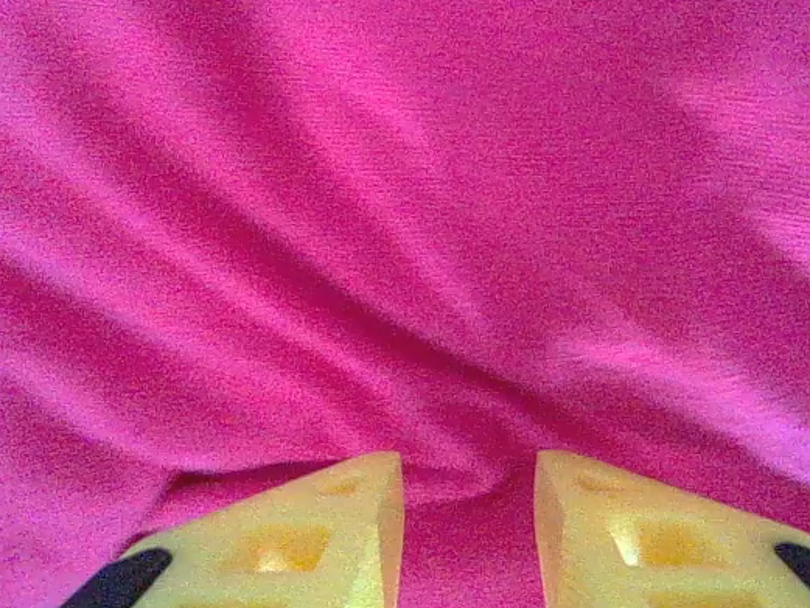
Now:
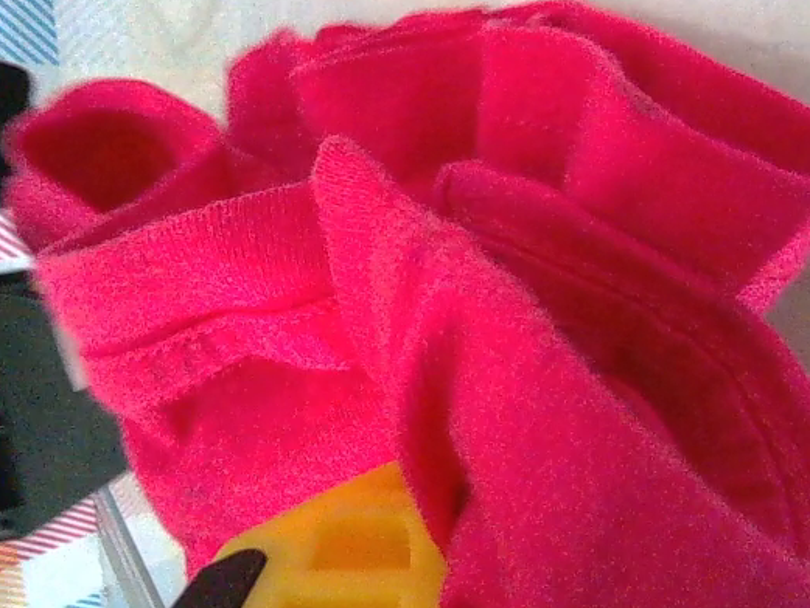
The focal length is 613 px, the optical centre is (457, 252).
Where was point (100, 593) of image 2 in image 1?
out of view
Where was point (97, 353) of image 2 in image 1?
out of view
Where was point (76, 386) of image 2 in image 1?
out of view
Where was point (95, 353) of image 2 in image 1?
out of view
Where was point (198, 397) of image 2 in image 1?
out of view
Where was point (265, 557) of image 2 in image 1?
on the gripper
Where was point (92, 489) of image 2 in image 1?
out of view
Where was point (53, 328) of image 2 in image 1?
out of view
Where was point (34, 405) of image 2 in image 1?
out of view
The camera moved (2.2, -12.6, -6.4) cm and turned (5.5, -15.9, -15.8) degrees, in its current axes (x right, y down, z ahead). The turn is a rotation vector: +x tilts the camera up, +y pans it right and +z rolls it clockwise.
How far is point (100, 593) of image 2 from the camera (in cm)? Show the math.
Match in image 1: out of view, so can't triangulate
Depth by eye ≈ 72.2 cm
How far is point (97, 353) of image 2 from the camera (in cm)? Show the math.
Match in image 1: out of view, so can't triangulate
Depth by eye ≈ 9.8 cm
